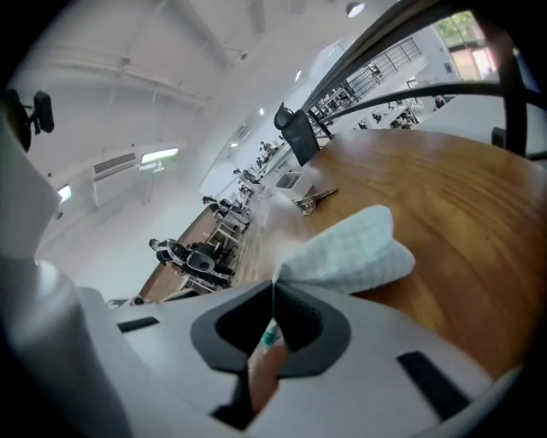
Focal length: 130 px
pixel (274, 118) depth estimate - 3.5 feet.
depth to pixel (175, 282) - 7.5 feet.
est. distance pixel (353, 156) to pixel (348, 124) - 13.2 feet.
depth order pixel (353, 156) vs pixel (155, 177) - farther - Pixel (155, 177).
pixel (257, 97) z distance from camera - 9.5 feet.
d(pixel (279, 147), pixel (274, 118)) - 8.5 feet.
